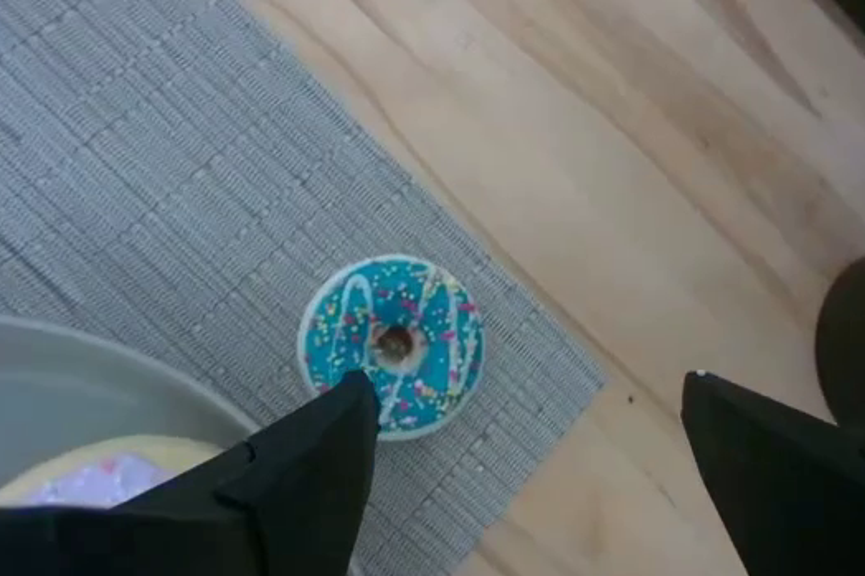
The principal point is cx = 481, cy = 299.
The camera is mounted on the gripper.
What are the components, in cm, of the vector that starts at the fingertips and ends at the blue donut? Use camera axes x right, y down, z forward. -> (-3.5, -1.2, 3.1)
